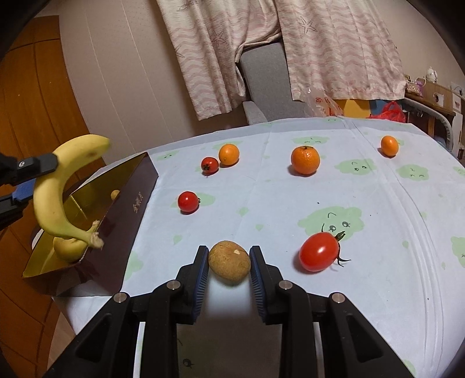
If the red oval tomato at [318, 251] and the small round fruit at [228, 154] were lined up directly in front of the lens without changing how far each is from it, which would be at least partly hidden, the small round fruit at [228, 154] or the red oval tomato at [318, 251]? the small round fruit
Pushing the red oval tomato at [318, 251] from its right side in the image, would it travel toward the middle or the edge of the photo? the middle
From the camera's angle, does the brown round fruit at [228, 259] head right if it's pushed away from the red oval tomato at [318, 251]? no
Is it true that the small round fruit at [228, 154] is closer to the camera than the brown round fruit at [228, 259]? no
